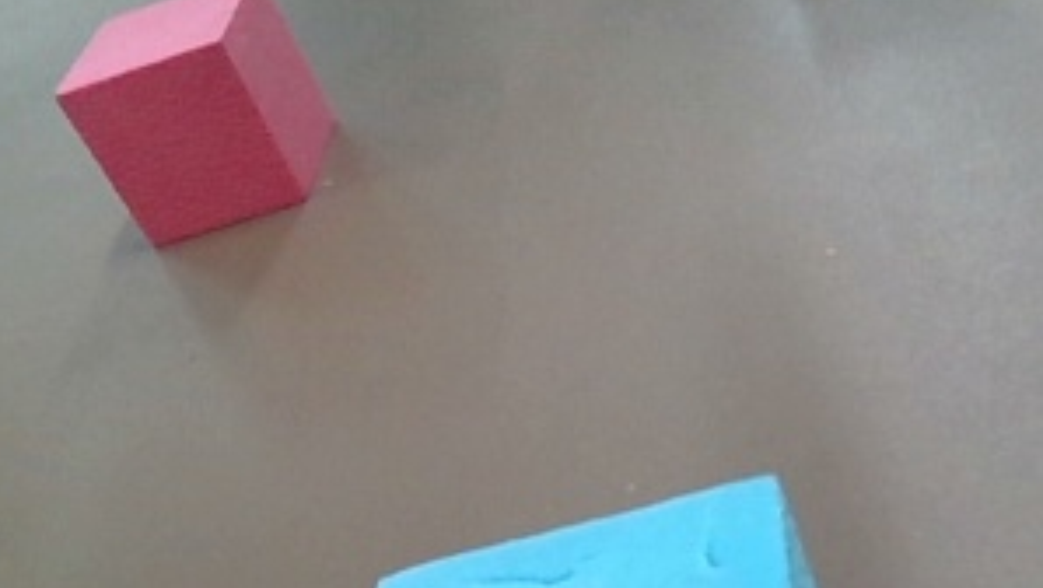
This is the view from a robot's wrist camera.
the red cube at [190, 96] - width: 79 millimeters
